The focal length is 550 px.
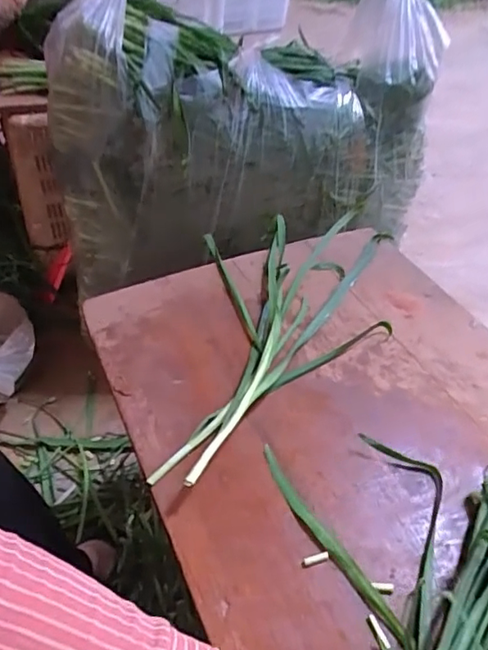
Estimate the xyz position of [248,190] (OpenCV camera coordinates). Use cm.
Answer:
(0.7, -20.6, 83.2)

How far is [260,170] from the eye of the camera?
824 millimetres

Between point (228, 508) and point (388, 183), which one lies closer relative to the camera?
point (228, 508)

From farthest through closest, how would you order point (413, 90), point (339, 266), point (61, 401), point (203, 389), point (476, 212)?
point (476, 212)
point (61, 401)
point (413, 90)
point (339, 266)
point (203, 389)

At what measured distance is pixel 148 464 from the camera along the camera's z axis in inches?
19.91

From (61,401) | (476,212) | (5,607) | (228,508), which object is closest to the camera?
(5,607)

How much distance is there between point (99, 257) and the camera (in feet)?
2.903

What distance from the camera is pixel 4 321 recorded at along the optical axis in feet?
3.035

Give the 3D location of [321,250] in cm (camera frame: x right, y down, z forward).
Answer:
(10.6, -10.4, 75.4)

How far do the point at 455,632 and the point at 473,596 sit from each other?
3.1 centimetres

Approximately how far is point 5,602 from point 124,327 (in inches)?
15.84

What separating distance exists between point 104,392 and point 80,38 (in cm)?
59.0

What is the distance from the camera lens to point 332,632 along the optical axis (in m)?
0.412

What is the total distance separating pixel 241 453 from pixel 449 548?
19.1 cm

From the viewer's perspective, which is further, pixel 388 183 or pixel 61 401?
pixel 61 401

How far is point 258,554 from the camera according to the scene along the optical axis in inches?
17.71

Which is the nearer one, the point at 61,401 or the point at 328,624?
the point at 328,624

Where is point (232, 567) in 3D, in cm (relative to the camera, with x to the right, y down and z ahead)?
(-0.9, 19.5, 44.2)

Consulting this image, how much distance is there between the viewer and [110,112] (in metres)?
0.724

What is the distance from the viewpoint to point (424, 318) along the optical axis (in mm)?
658

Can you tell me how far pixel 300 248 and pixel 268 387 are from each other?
26.7cm

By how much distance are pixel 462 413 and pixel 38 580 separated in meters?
0.435

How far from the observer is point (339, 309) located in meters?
0.656
